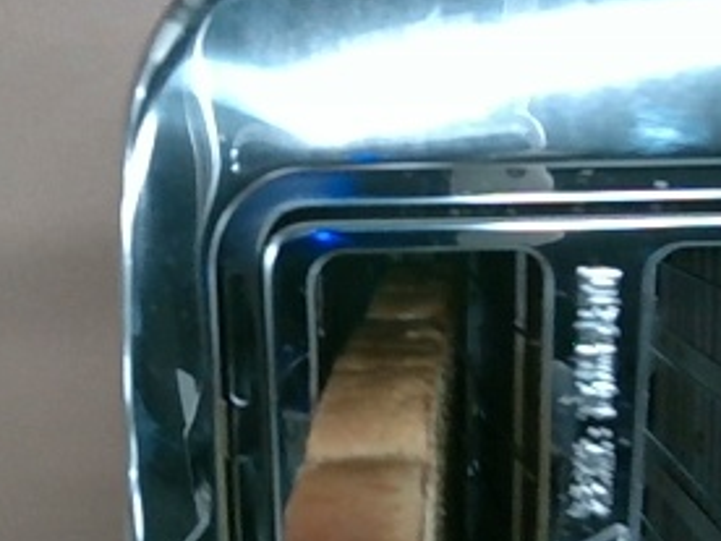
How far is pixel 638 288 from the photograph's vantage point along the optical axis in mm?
157

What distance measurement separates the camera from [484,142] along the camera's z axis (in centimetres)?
15.1

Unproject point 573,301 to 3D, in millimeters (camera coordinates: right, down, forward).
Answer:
(33, 5, 157)

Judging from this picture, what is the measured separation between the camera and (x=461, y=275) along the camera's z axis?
18.3cm

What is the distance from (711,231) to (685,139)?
0.01 m

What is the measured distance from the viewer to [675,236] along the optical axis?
0.15 meters

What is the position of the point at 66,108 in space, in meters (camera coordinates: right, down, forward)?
(-0.096, -0.052, 0.329)

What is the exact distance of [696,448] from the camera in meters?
0.24

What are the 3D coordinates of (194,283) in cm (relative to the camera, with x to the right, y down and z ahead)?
(-2.6, 0.2, 15.5)

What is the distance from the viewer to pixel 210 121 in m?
0.15

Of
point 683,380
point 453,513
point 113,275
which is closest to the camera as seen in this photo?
point 453,513

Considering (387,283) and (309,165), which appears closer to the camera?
(309,165)

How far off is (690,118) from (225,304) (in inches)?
2.90

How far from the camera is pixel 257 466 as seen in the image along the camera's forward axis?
0.522 feet

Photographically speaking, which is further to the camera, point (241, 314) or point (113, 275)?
point (113, 275)

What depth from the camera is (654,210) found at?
153 millimetres

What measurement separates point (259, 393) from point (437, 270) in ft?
0.16

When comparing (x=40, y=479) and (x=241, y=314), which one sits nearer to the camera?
(x=241, y=314)

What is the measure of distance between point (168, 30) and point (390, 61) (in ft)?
0.11

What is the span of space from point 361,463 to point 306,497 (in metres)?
0.01

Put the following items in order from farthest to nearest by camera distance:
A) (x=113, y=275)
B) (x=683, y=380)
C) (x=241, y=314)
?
(x=113, y=275)
(x=683, y=380)
(x=241, y=314)

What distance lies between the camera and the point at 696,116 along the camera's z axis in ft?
0.49

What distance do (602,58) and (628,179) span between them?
0.02m
